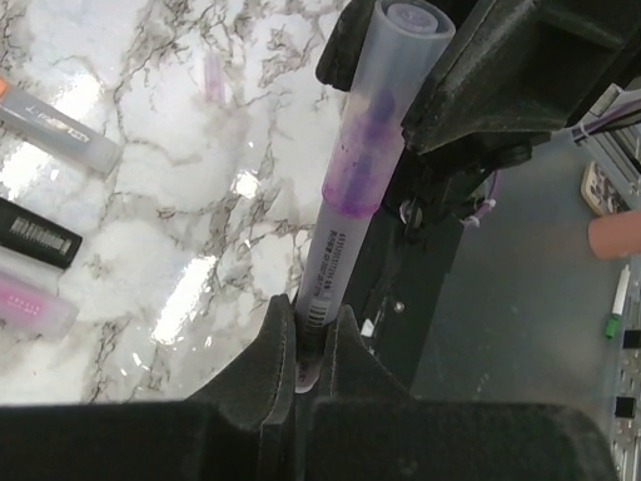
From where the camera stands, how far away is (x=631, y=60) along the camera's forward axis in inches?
5.14

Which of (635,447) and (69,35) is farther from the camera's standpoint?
(635,447)

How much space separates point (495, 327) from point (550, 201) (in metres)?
0.234

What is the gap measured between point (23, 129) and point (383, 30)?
1.039 ft

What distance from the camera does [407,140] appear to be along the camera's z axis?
0.076 m

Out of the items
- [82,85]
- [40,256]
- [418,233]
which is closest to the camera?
[40,256]

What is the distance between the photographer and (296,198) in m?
0.434

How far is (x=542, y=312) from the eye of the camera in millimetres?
616

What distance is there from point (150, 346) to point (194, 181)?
5.02 inches

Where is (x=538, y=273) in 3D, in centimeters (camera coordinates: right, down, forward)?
(28.7, 4.3, 62.8)

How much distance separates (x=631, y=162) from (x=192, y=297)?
33.91 inches

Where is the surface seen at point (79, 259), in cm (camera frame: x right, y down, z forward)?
(-15.7, 1.3, 32.6)

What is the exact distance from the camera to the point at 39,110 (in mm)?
316

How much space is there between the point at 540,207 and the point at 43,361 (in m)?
0.602

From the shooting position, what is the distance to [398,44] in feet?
0.229

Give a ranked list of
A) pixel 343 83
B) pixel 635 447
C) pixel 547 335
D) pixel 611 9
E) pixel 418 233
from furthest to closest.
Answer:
pixel 635 447 > pixel 547 335 > pixel 418 233 > pixel 611 9 > pixel 343 83

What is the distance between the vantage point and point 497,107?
0.316 feet

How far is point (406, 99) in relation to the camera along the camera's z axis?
0.248 feet

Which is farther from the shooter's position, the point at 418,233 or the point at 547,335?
the point at 547,335

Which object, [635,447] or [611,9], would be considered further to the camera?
[635,447]

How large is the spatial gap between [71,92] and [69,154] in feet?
0.157

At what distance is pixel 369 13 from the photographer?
7.4 cm

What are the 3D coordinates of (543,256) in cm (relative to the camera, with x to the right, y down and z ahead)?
(30.0, 2.1, 64.2)
